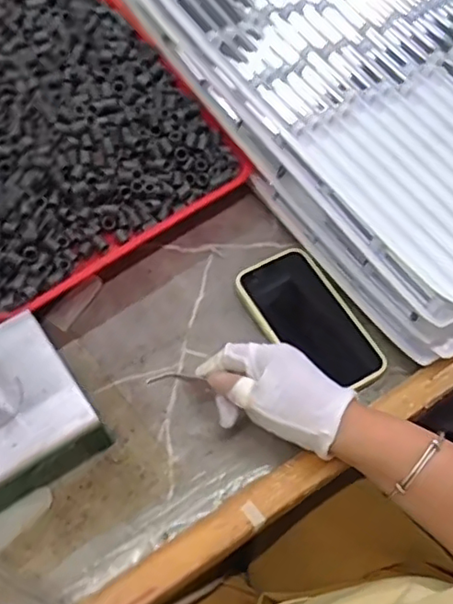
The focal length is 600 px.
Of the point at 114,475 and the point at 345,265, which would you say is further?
the point at 345,265

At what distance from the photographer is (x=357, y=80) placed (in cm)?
58.5

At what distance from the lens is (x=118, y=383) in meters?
0.517

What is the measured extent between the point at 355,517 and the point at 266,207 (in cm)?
31.3

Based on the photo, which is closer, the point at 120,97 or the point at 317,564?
the point at 317,564

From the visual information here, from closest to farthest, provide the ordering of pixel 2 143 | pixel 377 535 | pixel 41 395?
1. pixel 41 395
2. pixel 377 535
3. pixel 2 143

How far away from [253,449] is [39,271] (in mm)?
247

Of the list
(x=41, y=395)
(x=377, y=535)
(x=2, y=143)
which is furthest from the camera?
(x=2, y=143)

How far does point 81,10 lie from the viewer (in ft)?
2.215

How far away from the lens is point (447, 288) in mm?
453

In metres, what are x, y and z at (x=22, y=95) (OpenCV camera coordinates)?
(-0.196, -0.193, 0.627)

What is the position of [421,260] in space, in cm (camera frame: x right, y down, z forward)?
(15.2, -2.9, 46.9)

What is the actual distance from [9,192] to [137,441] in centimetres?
25.4

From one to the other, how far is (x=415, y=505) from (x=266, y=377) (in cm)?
14.3

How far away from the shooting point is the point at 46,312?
1.793 ft

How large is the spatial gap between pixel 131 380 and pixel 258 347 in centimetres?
13.1

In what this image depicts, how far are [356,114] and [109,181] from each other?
9.32 inches

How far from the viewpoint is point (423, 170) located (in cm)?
53.4

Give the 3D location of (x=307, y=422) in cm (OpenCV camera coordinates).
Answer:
(5.8, 8.7, 41.3)

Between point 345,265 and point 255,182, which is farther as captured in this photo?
point 255,182

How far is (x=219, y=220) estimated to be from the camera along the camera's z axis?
613 millimetres

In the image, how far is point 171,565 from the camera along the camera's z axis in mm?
408

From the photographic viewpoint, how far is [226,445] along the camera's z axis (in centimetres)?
48.2
